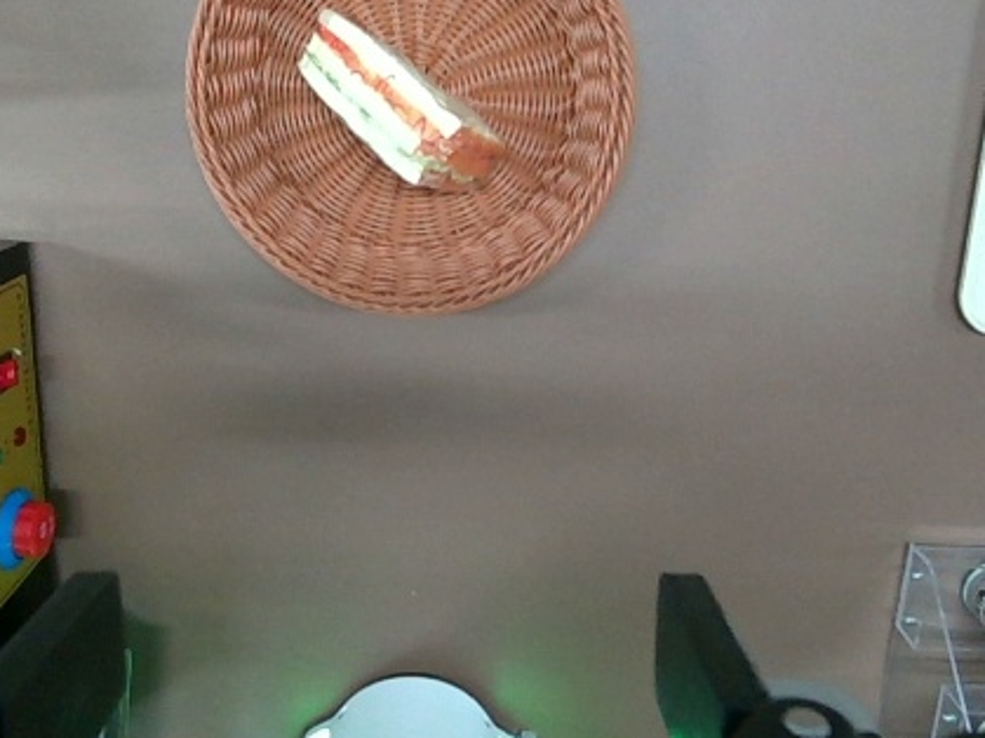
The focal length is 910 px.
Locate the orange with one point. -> Orange not found.
